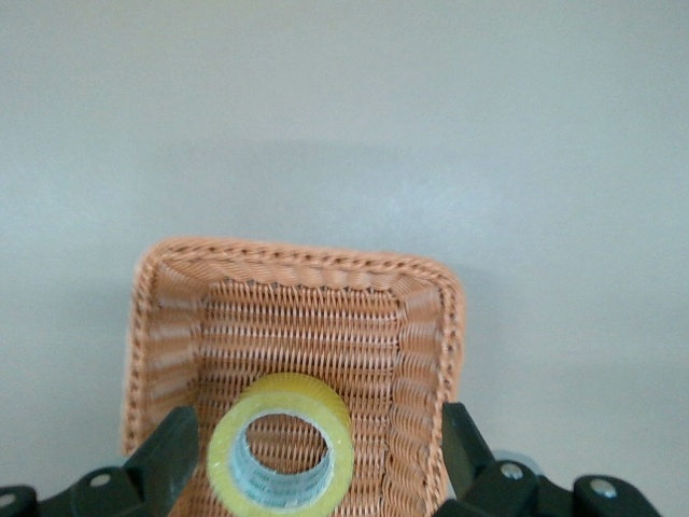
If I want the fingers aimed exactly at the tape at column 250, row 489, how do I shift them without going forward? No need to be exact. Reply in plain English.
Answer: 3 inches left and 6 inches down in the end effector's frame.
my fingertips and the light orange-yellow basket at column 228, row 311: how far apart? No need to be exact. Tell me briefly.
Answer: Around 8 inches, I'd say.
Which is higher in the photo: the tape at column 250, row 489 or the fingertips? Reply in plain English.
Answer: In the photo, the fingertips appear higher than the tape at column 250, row 489.
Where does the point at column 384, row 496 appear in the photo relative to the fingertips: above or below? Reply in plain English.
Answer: In the photo, the point at column 384, row 496 is below the fingertips.
